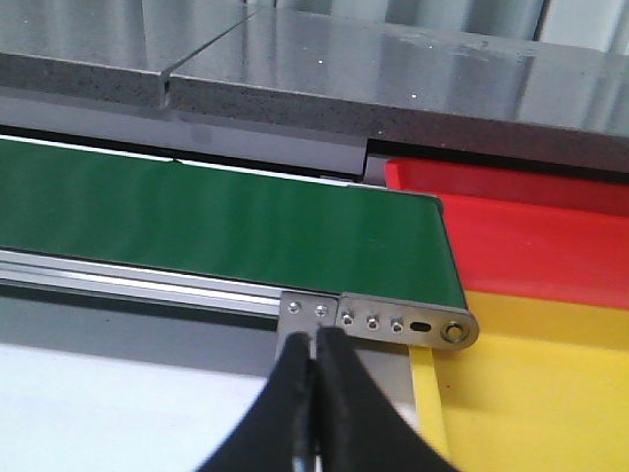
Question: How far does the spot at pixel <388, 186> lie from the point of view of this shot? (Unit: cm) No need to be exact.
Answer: 57 cm.

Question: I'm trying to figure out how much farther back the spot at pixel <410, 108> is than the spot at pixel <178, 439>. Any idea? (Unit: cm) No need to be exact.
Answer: 28 cm.

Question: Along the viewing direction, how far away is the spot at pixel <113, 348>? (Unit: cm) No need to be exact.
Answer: 37 cm.

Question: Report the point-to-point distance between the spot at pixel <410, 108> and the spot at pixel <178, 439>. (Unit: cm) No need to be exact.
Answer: 41 cm.

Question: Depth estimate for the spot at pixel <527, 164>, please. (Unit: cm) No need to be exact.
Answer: 63 cm.

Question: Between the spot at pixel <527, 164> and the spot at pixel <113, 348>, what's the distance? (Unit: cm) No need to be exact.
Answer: 48 cm.

